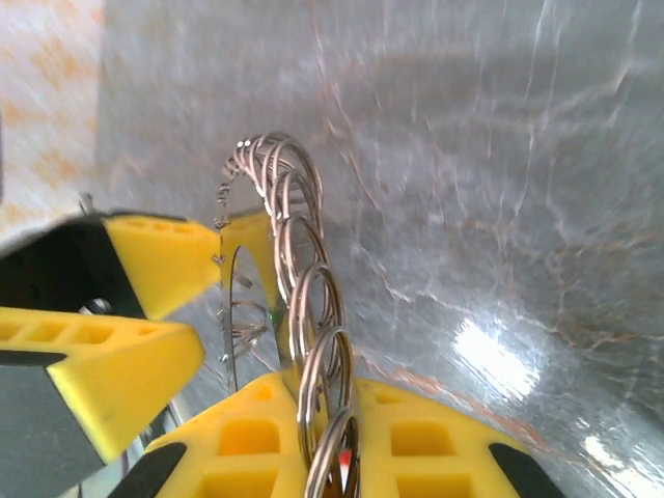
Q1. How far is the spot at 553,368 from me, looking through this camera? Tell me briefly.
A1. In this image, the depth of the spot at 553,368 is roughly 0.107 metres.

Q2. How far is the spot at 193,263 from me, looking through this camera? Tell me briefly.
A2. In this image, the depth of the spot at 193,263 is roughly 0.200 metres.

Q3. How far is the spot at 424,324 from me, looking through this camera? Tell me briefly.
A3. In this image, the depth of the spot at 424,324 is roughly 0.138 metres.

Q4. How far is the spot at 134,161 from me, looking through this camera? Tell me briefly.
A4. In this image, the depth of the spot at 134,161 is roughly 0.389 metres.

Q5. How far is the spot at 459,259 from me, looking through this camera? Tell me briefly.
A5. In this image, the depth of the spot at 459,259 is roughly 0.127 metres.

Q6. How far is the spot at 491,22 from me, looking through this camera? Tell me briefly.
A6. In this image, the depth of the spot at 491,22 is roughly 0.115 metres.

